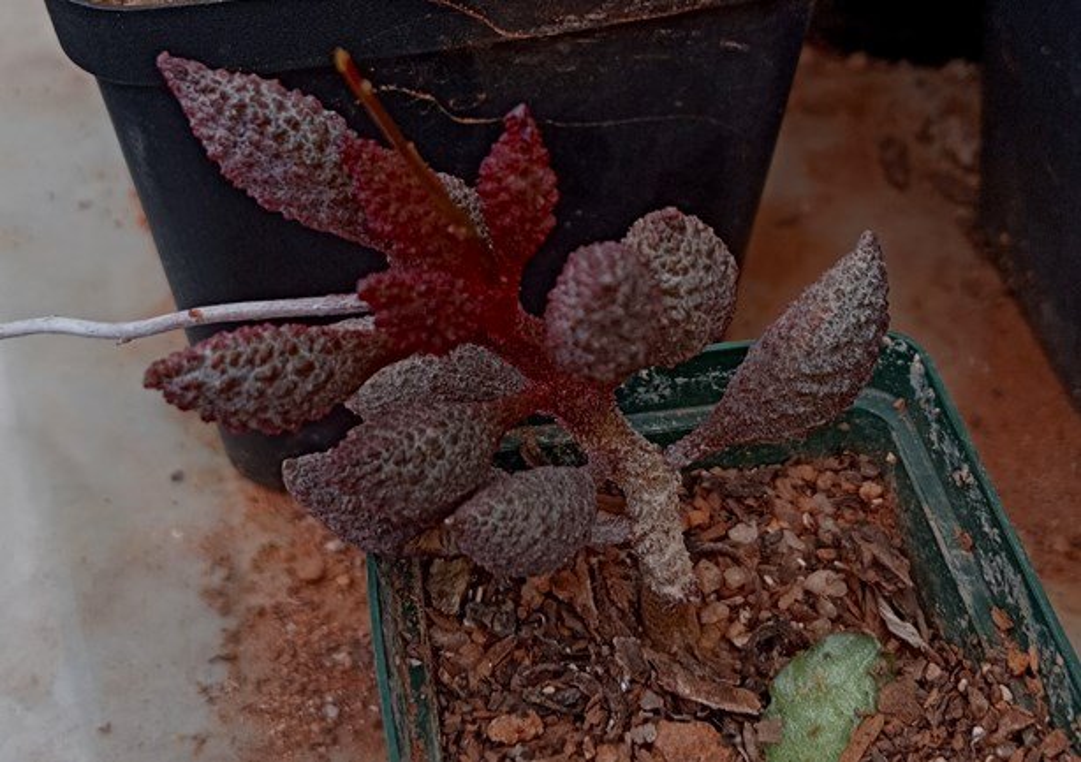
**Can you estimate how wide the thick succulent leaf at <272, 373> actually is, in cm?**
1.1 cm

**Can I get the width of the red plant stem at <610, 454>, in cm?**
0.7 cm

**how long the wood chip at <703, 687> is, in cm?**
1.7 cm

